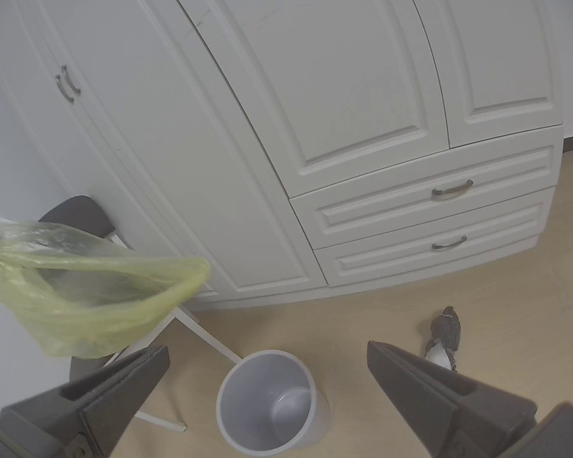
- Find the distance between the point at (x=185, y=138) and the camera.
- about 46.1 cm
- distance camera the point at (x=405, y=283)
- about 69.6 cm
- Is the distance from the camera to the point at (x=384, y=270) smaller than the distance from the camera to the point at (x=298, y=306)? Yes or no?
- yes
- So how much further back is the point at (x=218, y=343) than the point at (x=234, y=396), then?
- about 19.3 cm
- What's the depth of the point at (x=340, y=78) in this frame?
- about 36.3 cm
